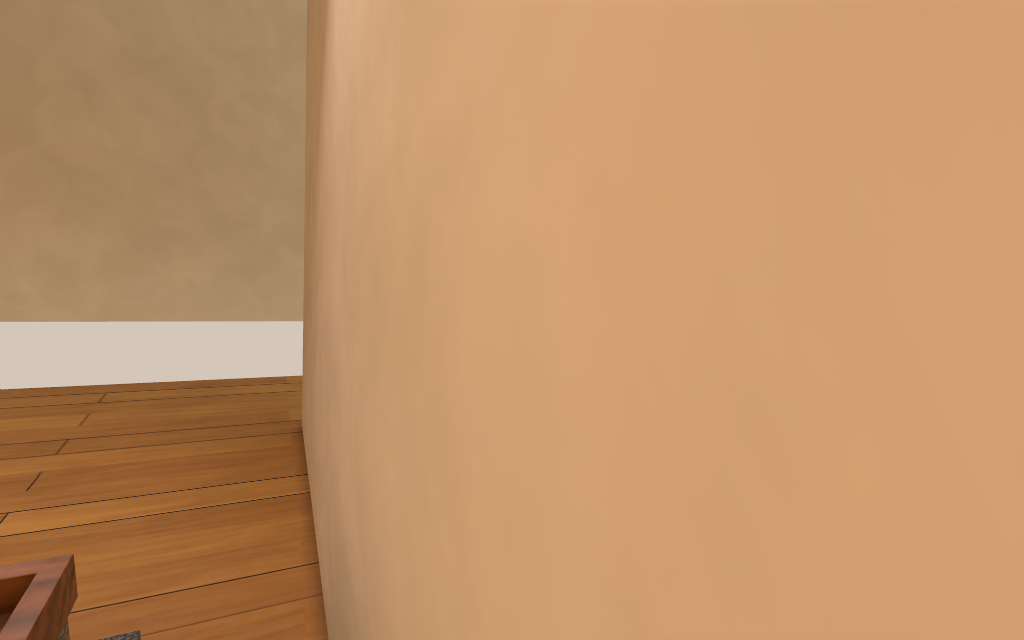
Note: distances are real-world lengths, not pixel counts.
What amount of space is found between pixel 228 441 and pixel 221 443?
2.8cm

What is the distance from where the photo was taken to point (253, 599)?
1305 mm

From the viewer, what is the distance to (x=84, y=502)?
1618 mm

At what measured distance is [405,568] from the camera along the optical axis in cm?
50.4

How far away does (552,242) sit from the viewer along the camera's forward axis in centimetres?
23.8

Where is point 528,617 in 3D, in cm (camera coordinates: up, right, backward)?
(-15.9, 0.9, -26.1)

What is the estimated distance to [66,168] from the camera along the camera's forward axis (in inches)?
131.16

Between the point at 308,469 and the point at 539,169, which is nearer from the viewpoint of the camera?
the point at 539,169

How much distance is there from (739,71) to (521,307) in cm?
15.4

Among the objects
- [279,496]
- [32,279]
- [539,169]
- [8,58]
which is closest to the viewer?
[539,169]

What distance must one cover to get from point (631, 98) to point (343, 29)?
38.20 inches

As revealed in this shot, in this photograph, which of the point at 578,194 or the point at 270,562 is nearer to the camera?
the point at 578,194

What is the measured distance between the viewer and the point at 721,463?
0.149 m

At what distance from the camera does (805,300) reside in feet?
0.410

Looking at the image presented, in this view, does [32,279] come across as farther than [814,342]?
Yes

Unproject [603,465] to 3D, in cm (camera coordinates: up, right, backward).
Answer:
(-6.0, 3.8, -20.2)

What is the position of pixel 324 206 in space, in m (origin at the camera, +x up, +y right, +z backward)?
(0.301, -0.497, -1.297)

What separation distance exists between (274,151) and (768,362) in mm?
4376

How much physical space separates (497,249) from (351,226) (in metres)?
0.627

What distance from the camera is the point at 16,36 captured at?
3.087 metres

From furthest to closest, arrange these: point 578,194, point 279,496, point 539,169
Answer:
point 279,496, point 539,169, point 578,194

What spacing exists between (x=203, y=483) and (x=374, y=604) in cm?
148.6

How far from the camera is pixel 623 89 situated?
0.623 ft
